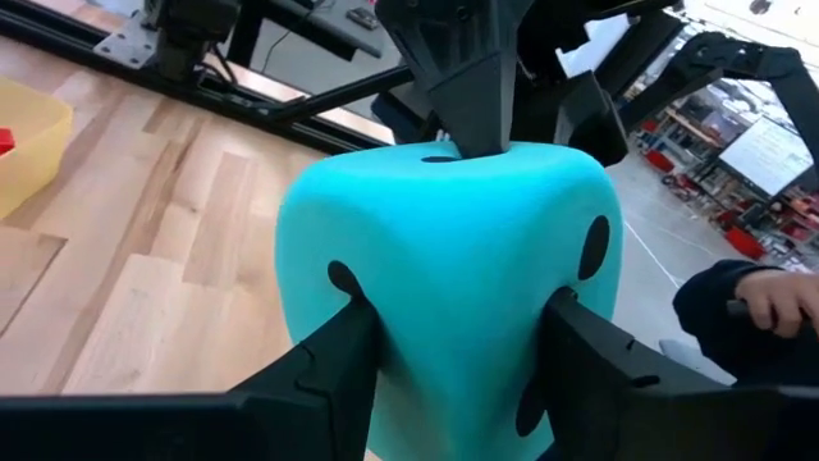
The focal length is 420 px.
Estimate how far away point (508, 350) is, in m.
0.087
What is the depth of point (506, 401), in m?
0.089
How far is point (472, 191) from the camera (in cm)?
8.6
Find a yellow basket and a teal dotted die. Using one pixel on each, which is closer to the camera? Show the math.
Yellow basket: at (35, 114), depth ≈ 34.4 cm
Teal dotted die: at (462, 236), depth ≈ 8.2 cm
Comparison: 8.2 < 34.4
Answer: teal dotted die
